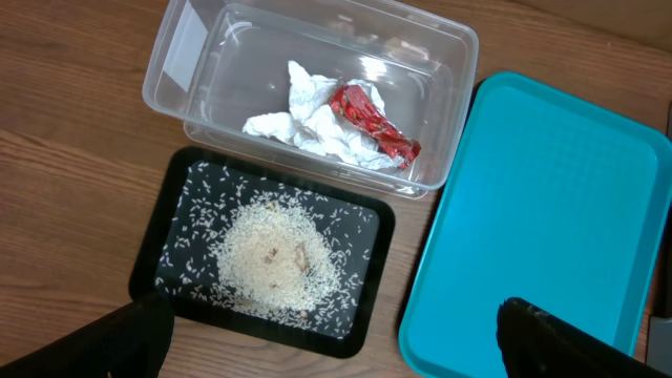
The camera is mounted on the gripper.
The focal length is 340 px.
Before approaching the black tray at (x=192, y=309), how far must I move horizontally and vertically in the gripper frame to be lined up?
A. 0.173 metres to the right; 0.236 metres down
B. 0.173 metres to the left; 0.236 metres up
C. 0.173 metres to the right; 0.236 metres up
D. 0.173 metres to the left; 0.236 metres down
D
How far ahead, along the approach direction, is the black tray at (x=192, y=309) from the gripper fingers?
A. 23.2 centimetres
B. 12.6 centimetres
A
